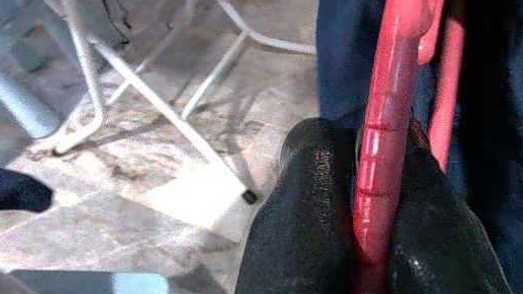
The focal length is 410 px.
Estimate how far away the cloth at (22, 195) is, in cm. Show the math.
Physical span ≈ 2.9 cm
Edge pixels: (22, 209), (24, 174)
Span in pixels = √((24 − 22)² + (209 − 174)²) = 35 px
Depth = focal length × physical span ÷ span in pixels = 410 × 2.9 ÷ 35 = 34.0 cm
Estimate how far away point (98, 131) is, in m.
1.119
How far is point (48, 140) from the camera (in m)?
1.122
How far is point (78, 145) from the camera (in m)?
1.097
